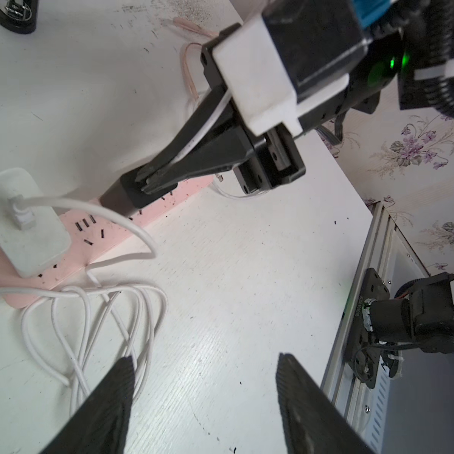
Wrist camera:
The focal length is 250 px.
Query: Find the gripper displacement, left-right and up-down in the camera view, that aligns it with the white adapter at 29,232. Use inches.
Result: The planar move that aligns the end effector with the white adapter at 29,232 is 4 inches to the left and 1 inch up.
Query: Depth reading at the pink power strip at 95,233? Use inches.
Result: Along the camera's viewing axis, the pink power strip at 95,233 is 9 inches out.
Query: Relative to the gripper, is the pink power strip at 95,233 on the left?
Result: yes
